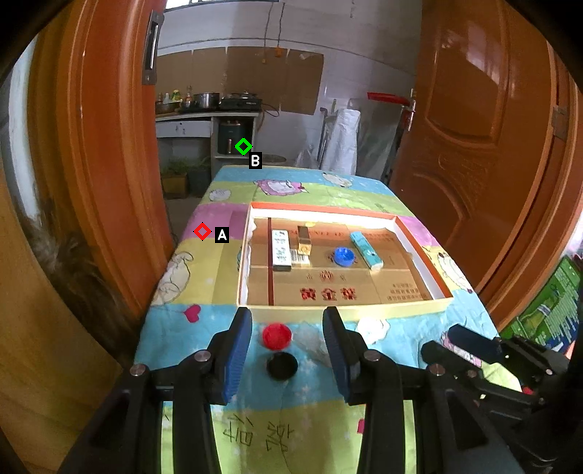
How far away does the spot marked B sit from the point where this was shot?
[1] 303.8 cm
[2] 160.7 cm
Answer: [2] 160.7 cm
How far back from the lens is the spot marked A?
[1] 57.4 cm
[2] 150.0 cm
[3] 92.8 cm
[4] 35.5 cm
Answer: [4] 35.5 cm
